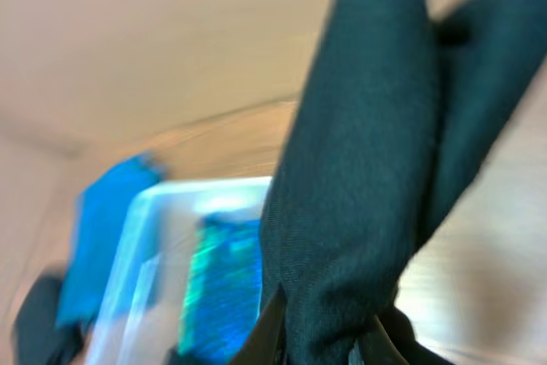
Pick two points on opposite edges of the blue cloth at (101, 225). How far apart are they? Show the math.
Physical span: about 35.0 cm
Endpoints: (55, 323), (135, 156)
Span in pixels = sqrt((135 - 55)^2 + (323 - 156)^2) = 185 px
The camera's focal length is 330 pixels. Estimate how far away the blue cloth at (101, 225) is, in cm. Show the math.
Distance = focal length * physical span / span in pixels = 330 * 35.0 / 185 = 62.4 cm
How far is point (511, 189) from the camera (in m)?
0.374
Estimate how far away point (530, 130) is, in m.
0.386
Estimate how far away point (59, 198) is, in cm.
91.9
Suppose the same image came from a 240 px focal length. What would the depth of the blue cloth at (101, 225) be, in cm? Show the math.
Distance = focal length * physical span / span in pixels = 240 * 35.0 / 185 = 45.4 cm
